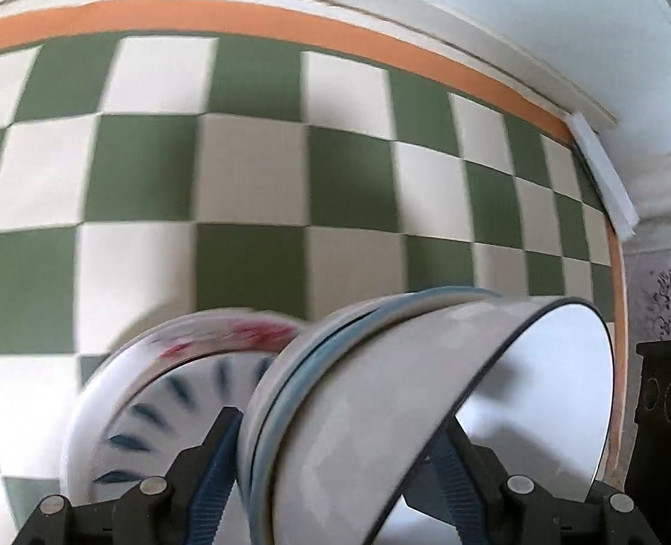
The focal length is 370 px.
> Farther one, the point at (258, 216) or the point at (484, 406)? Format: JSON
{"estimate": "point at (258, 216)"}
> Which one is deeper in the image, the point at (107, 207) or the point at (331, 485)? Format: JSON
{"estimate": "point at (107, 207)"}
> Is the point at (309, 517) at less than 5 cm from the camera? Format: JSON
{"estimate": false}
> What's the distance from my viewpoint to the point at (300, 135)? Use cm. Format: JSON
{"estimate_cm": 26}
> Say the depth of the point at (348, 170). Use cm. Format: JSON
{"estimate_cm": 27}
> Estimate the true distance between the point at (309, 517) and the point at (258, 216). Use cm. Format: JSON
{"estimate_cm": 20}
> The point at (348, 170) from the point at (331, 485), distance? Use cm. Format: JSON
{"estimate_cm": 24}
